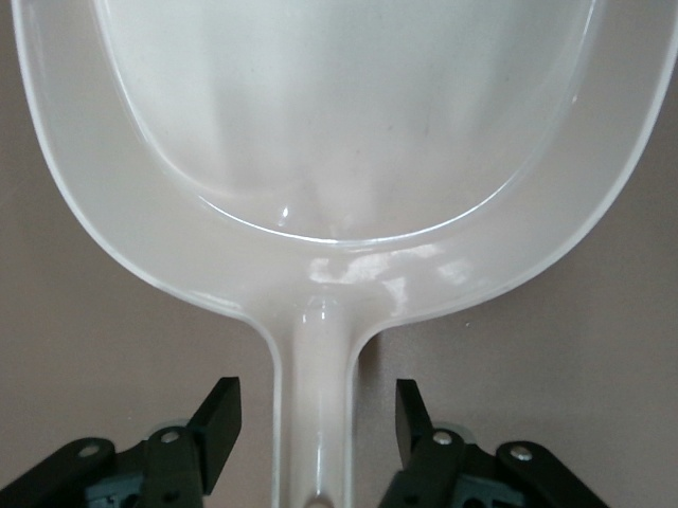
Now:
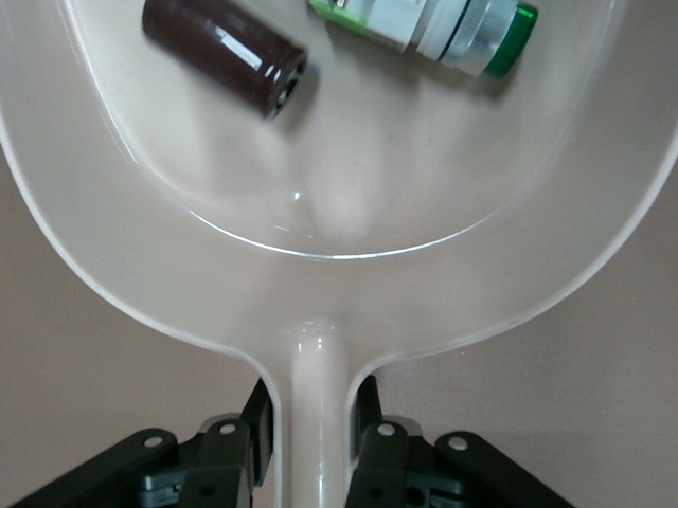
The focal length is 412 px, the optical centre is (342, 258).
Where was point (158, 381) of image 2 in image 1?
[163, 346]
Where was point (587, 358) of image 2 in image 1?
[599, 333]
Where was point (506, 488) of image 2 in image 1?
on the gripper
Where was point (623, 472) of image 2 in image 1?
[641, 466]
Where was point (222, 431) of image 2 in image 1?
on the gripper
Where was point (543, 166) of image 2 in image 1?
[550, 119]
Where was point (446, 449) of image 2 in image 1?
on the gripper
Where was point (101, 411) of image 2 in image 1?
[104, 377]
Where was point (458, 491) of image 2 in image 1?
on the gripper
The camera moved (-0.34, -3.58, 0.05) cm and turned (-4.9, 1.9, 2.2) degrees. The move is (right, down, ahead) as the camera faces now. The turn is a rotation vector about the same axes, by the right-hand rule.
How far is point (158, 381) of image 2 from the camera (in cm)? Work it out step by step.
Match in image 1: (163, 346)
Lens distortion: small
Corrected for the turn = (163, 346) rotated by (4.9, -1.9, -2.2) degrees = (152, 318)
Disparity in y = 318 − 381 = -63 px
Pixels from centre = 318 − 258 = 60 px
Depth = (focal length × move down − pixels from centre × move ahead) / disparity = (412 × (-3.58) − 60 × 0.05) / (-63) = (-1474.96 − 3) / (-63) = -1477.96 / (-63) = 23.5 cm
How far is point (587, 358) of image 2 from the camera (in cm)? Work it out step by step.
Match in image 1: (599, 333)
Lens distortion: small
Corrected for the turn = (599, 333) rotated by (4.9, -1.9, -2.2) degrees = (580, 287)
Disparity in y = 287 − 358 = -71 px
Pixels from centre = 287 − 258 = 29 px
Depth = (focal length × move down − pixels from centre × move ahead) / disparity = (412 × (-3.58) − 29 × 0.05) / (-71) = (-1474.96 − 1.45) / (-71) = -1476.41 / (-71) = 20.8 cm
